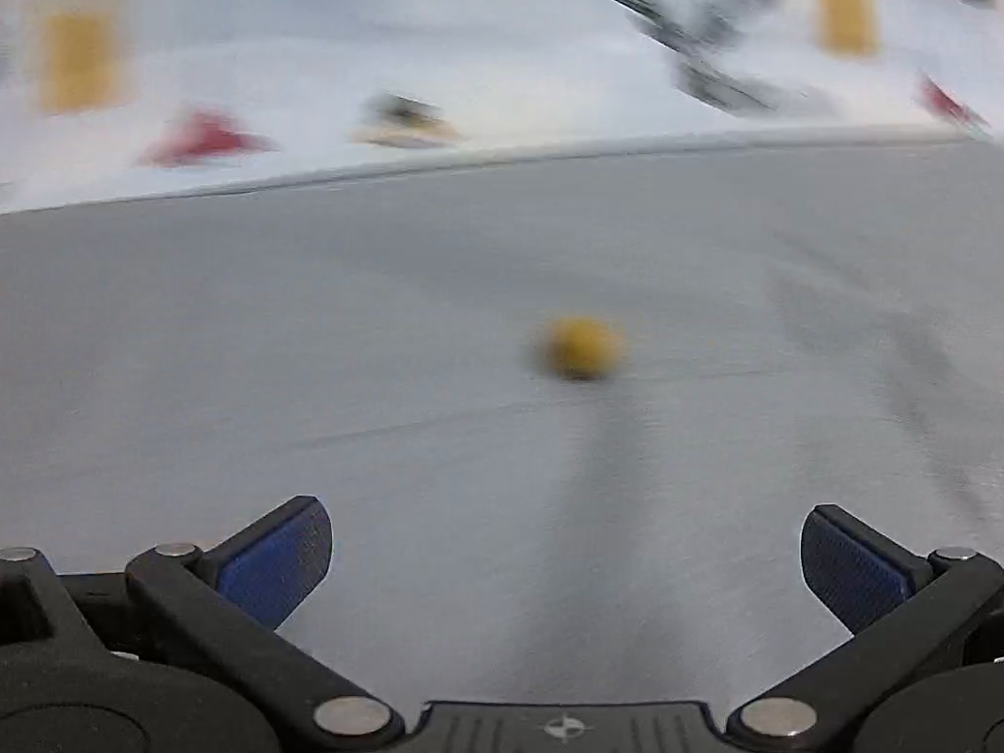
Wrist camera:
What gripper opening do I need for the small yellow fruit @ (581,347) in millimetres? Reply in plain English.
=> The real-world width of the small yellow fruit @ (581,347) is close to 33 mm.
Camera-to-small yellow fruit @ (581,347) range in millimetres? Reply in plain English.
=> The small yellow fruit @ (581,347) is at a depth of 298 mm.
